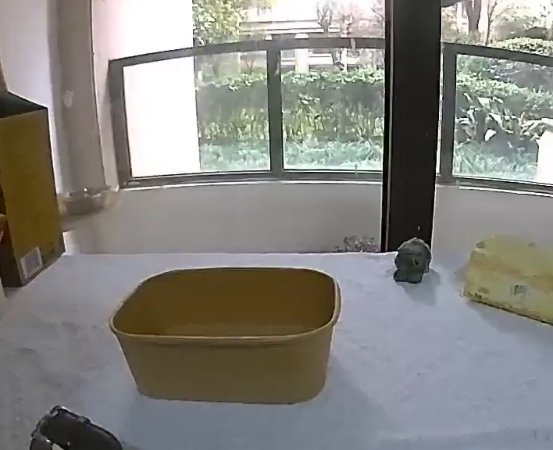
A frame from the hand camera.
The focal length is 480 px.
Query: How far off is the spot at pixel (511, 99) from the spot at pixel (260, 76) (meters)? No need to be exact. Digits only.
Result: 1.1
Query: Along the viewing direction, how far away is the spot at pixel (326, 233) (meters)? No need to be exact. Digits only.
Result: 2.1
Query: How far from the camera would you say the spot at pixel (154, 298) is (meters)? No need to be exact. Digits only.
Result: 0.4
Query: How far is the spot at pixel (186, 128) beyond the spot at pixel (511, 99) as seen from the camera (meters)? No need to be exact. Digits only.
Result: 0.3
